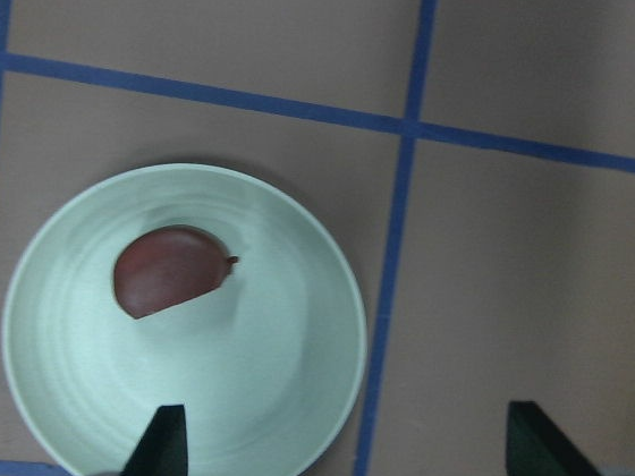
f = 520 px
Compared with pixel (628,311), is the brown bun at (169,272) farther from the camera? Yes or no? no
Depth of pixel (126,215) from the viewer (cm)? I'd say 29.9 cm.
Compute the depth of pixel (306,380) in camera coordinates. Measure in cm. Its depth is about 32.3 cm.
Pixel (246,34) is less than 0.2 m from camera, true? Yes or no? no
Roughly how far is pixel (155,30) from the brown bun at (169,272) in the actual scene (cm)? It's about 14.0 cm.
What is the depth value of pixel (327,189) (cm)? The depth is 31.9 cm.
